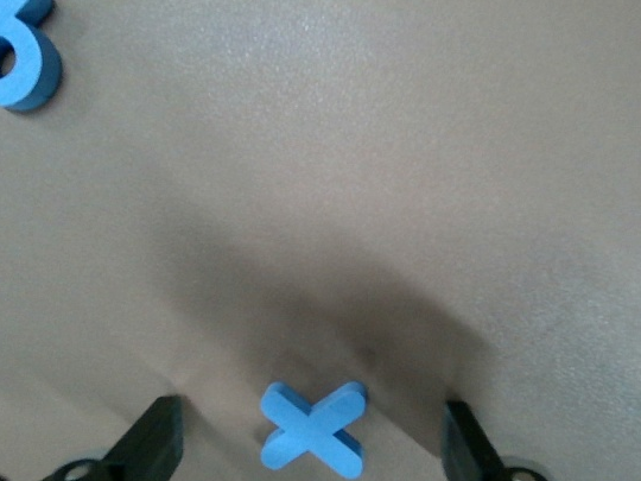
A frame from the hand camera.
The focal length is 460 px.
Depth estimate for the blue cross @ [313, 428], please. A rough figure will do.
14 cm

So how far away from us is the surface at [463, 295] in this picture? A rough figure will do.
13 cm

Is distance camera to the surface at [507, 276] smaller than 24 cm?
yep

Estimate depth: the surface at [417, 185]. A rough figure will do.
13 cm

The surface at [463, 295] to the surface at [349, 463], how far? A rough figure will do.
6 cm

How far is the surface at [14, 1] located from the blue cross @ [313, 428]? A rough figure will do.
14 cm

